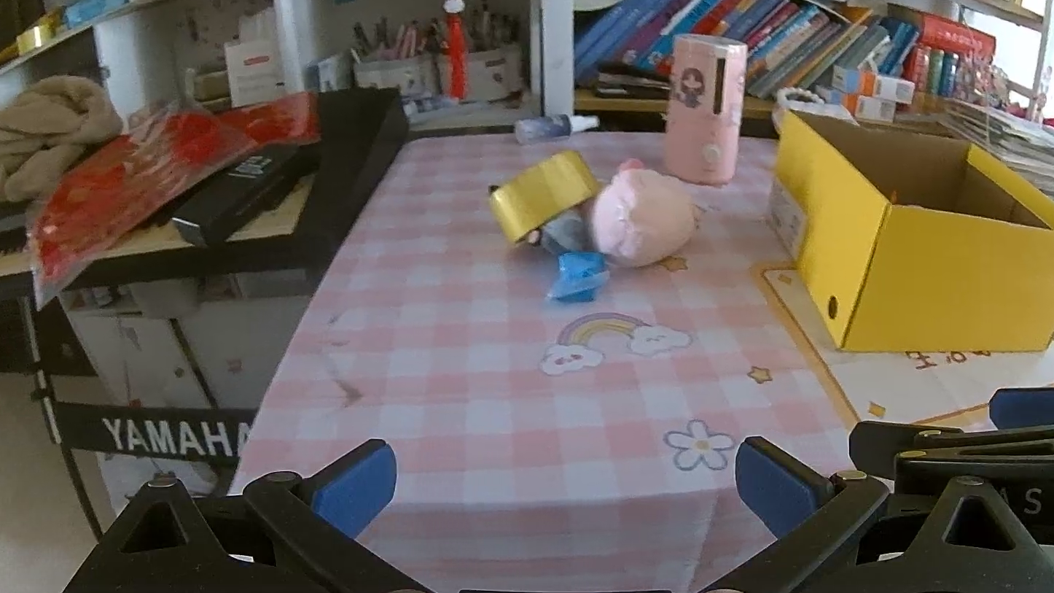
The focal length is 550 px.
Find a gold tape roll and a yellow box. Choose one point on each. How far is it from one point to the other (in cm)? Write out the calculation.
Gold tape roll: at (559, 182), depth ≈ 42.0 cm
Yellow box: at (928, 248), depth ≈ 30.4 cm
Gap in the image plane ≈ 25.3 cm
Depth gap = 42.0 − 30.4 = 11.6 cm
Straight-line distance = √(gap in the image plane² + depth gap²) = √(25.3² + 11.6²) = 27.8 cm
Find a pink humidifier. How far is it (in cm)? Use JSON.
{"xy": [705, 106], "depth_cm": 54.6}
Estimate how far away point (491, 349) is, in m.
0.363
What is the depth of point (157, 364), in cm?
97.9
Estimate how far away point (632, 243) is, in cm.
40.5
